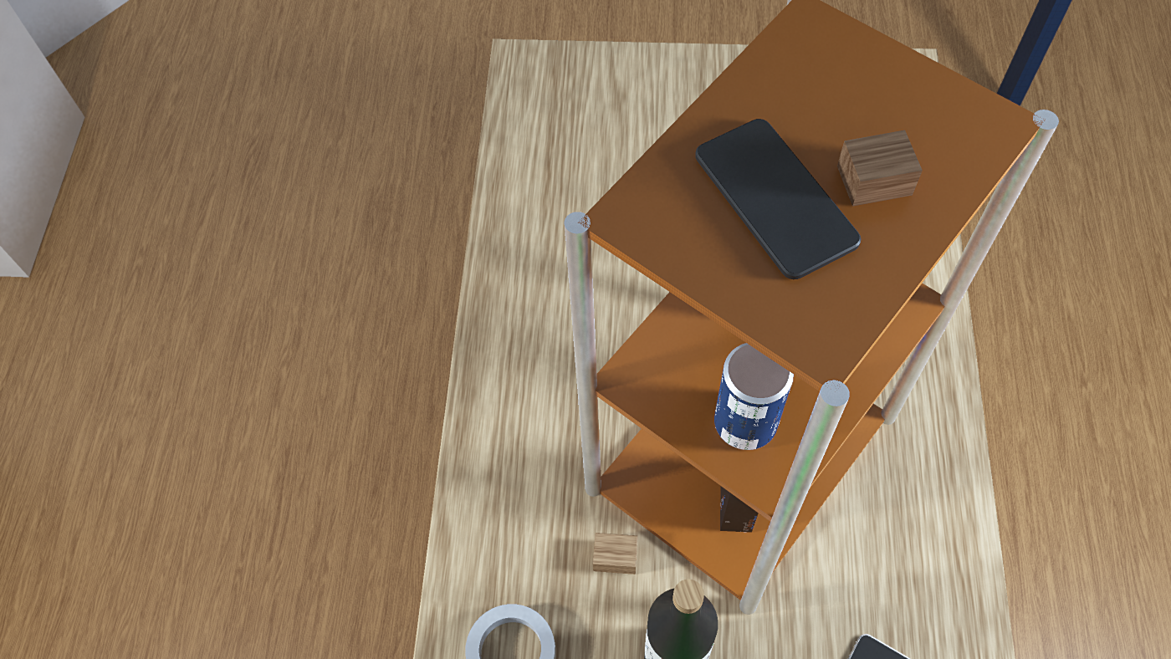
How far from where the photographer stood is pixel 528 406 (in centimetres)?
150.6

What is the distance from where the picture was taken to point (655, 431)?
1137 millimetres

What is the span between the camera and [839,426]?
113.4 centimetres

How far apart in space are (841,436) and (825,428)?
29.4 cm

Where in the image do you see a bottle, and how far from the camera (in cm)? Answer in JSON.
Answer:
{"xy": [681, 624], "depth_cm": 112.0}

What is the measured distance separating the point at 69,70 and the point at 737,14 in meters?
1.767

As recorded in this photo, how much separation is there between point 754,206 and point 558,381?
682mm

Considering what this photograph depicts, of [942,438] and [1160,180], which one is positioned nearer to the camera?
[942,438]

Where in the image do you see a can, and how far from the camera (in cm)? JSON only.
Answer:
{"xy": [750, 398], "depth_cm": 102.0}

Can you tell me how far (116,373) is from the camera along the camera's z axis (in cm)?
243.0

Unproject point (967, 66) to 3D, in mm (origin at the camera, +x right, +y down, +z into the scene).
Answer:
(976, -672, 2785)

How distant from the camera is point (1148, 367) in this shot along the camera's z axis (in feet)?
7.768

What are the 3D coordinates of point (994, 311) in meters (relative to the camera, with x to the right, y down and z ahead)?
(0.918, -0.040, 2.444)

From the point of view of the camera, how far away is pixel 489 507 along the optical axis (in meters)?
1.438

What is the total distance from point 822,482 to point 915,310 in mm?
324

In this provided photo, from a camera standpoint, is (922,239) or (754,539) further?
(754,539)

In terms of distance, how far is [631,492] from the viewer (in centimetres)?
142.9

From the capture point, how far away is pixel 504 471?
1.461 meters

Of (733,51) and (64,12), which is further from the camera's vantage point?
(64,12)
